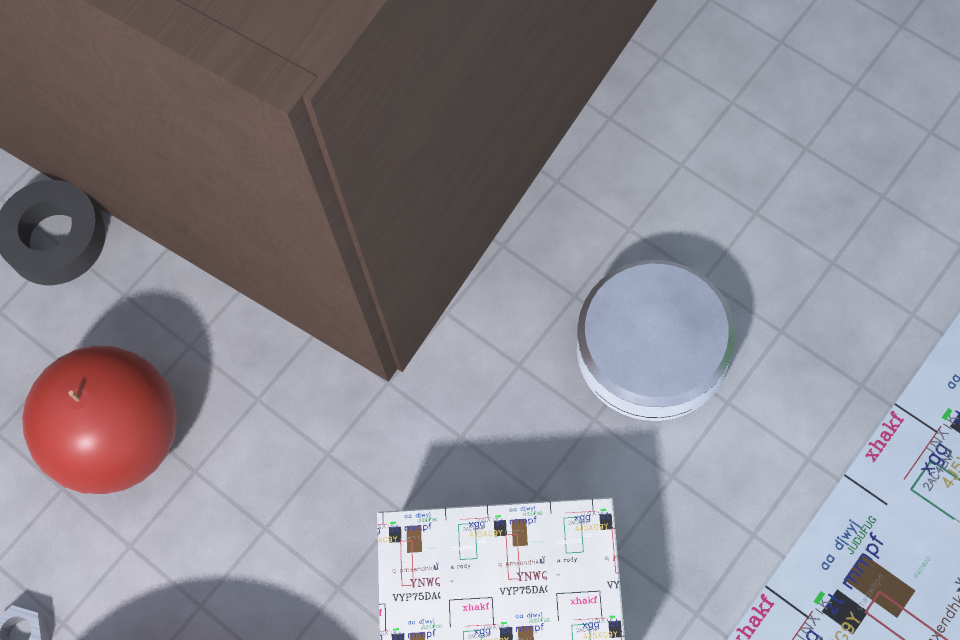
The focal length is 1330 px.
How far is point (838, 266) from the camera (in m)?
0.761
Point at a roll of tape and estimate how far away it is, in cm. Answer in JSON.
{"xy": [66, 253], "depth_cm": 76.9}
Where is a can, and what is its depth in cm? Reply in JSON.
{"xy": [654, 340], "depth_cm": 71.4}
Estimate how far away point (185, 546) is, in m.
0.723
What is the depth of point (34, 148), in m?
0.762
